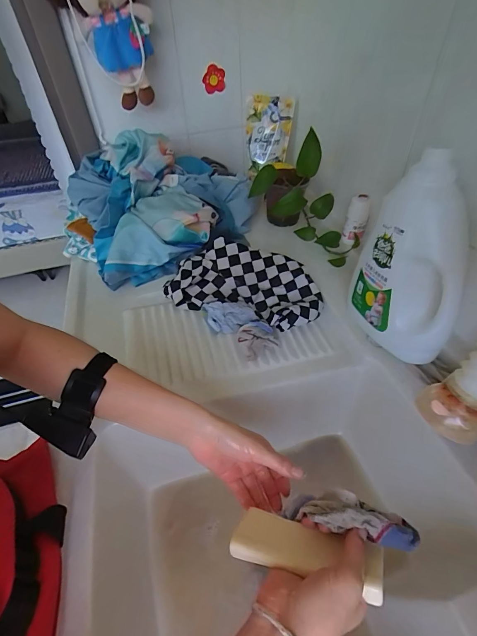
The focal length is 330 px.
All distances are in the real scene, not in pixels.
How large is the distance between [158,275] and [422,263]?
0.493 m

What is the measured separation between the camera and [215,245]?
0.669 meters

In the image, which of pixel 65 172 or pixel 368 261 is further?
pixel 65 172

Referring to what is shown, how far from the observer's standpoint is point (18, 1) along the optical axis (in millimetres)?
662

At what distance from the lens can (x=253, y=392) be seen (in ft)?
1.668

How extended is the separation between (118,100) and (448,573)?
1.064 meters

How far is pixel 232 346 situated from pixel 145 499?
0.273m

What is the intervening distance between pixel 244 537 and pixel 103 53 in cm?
90.9

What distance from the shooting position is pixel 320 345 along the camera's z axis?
0.574 meters

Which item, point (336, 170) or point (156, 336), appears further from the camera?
point (336, 170)

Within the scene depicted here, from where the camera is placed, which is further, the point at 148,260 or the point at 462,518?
the point at 148,260

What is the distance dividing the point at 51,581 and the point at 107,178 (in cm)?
70.7

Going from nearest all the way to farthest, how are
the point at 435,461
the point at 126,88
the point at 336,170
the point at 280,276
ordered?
the point at 435,461 → the point at 280,276 → the point at 126,88 → the point at 336,170

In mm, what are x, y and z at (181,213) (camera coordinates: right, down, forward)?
(-112, -205, 653)

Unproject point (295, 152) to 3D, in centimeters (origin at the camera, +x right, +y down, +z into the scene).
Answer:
(18.5, -53.7, 108.2)

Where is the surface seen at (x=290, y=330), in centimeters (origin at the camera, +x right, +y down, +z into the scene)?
(9.1, 2.2, 58.1)

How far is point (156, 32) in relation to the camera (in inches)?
31.52

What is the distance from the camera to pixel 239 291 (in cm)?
63.0

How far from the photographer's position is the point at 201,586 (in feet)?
1.552

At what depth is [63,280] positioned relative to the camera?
8.039ft

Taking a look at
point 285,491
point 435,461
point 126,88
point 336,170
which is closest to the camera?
point 285,491

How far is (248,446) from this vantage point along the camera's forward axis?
0.357 metres

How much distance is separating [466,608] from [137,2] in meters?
1.039
